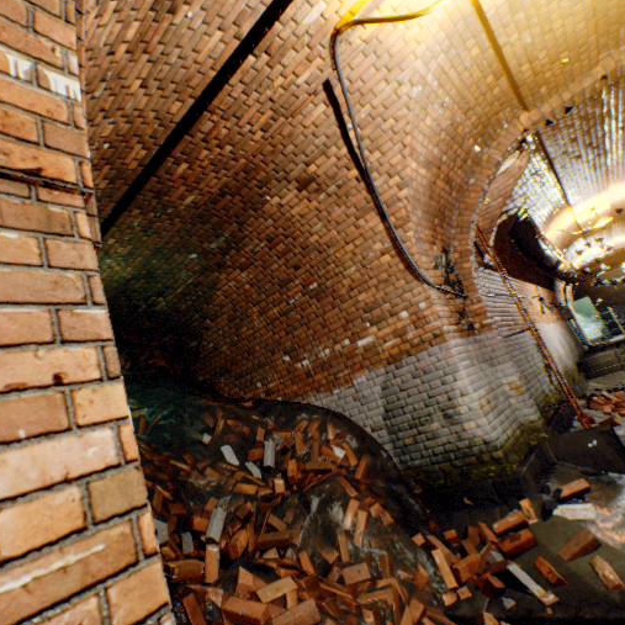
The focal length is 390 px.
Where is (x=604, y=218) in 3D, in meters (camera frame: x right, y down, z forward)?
(7.65, -2.49, 11.09)

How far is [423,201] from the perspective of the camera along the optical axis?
5.05 meters

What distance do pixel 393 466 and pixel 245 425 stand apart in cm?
200

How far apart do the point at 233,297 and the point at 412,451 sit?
11.1 feet

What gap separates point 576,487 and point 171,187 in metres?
5.15

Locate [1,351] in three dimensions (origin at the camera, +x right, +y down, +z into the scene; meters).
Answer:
(-0.61, 0.08, 0.72)

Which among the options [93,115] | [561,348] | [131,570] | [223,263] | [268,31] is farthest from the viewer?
[561,348]

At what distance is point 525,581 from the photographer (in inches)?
133

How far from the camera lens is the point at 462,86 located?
448 cm

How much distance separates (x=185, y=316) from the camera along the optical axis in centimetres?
669

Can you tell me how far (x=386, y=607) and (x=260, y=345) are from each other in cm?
407

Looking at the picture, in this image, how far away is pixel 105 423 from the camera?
0.81m

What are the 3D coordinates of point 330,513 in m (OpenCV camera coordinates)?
(0.16, 1.97, 3.94)

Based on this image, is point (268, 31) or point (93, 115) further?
point (268, 31)

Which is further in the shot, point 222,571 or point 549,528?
point 549,528

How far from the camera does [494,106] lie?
17.0 feet

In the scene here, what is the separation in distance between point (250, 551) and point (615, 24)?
22.5ft

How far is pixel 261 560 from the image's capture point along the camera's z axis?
10.6 feet

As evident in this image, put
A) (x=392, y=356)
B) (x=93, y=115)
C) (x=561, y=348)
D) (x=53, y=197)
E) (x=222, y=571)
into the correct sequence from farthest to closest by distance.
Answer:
(x=561, y=348) > (x=392, y=356) > (x=222, y=571) > (x=93, y=115) > (x=53, y=197)

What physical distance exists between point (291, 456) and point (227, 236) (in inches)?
122

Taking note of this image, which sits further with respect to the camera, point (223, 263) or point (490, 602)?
point (223, 263)

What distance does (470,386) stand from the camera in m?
4.76

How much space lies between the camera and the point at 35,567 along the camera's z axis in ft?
2.07
